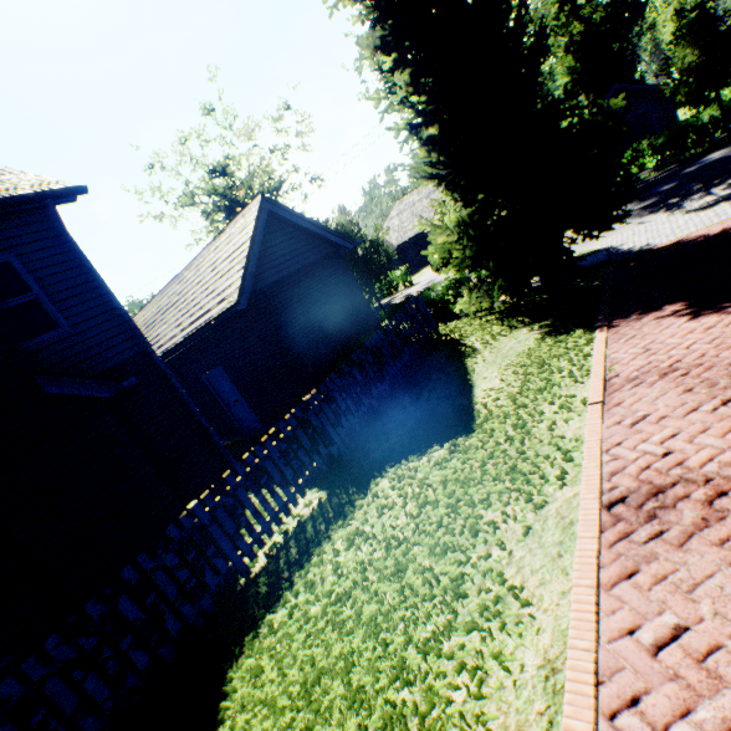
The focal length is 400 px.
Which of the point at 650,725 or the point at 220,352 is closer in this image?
the point at 650,725

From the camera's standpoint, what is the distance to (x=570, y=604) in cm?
320

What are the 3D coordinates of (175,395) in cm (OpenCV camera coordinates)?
(-411, 65, 856)

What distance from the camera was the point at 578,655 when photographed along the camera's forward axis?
280cm

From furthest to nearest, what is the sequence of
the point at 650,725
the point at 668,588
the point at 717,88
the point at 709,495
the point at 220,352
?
the point at 717,88 → the point at 220,352 → the point at 709,495 → the point at 668,588 → the point at 650,725

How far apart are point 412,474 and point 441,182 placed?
9.03 metres

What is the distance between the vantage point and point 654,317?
712 cm

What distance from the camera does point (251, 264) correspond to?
406 inches

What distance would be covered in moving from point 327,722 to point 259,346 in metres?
8.38

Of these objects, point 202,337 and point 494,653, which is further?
point 202,337

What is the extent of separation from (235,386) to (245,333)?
216 cm

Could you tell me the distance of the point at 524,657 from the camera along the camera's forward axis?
3.02m

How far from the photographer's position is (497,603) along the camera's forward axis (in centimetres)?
347

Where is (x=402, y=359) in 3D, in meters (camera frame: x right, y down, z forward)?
(0.89, -0.15, 9.83)

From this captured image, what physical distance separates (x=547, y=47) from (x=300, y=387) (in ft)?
35.0

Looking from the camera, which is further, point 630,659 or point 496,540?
point 496,540

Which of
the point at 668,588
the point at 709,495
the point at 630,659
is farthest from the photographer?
the point at 709,495

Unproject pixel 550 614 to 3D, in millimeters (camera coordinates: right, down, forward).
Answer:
(1452, 1963, 3203)

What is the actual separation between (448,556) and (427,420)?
3758 mm

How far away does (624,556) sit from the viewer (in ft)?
10.9

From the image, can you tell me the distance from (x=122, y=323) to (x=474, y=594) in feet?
26.4

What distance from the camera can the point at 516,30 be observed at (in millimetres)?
10264

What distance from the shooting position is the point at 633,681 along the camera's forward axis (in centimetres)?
256
